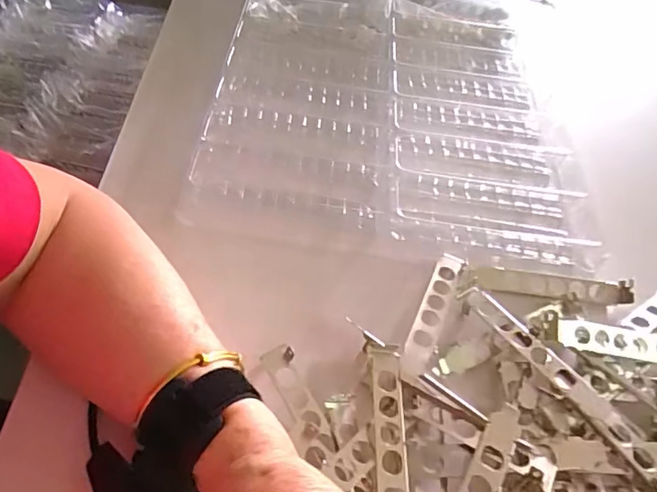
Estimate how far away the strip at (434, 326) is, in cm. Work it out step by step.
Edges: (455, 257), (407, 380)
True span ~ 9.4 cm
Span in the image = sqrt((455 - 407)**2 + (380 - 257)**2) = 132 px
Focal length ~ 520 px
Depth = focal length * true span / span in the image = 520 * 9.4 / 132 = 37.0 cm
